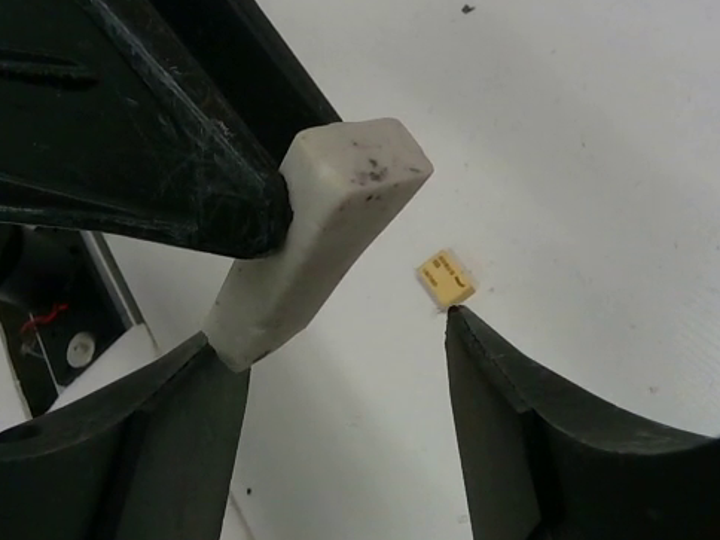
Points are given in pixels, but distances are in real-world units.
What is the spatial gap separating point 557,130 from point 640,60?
0.229 feet

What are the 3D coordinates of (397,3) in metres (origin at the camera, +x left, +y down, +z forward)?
(-0.032, -0.222, 0.478)

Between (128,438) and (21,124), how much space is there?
5.3 cm

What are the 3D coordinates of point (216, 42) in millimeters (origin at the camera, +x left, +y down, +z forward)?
(26, -41, 105)

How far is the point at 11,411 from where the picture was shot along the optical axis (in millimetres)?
501

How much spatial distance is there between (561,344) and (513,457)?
0.891ft

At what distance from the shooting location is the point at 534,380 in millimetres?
95

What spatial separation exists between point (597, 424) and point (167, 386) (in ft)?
0.213

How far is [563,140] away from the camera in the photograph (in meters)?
0.376

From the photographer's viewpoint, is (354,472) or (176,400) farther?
(354,472)

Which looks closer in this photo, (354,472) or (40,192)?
(40,192)

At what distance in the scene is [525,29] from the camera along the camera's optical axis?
1.367 feet

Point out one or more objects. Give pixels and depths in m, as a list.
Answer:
- small yellow eraser (447,278): 0.365 m

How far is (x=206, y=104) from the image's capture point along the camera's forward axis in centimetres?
8.2

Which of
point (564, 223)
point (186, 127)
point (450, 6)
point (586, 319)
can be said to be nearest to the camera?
point (186, 127)

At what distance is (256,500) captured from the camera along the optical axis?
38.2 centimetres

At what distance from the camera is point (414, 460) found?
1.144ft

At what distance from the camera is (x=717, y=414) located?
0.293m
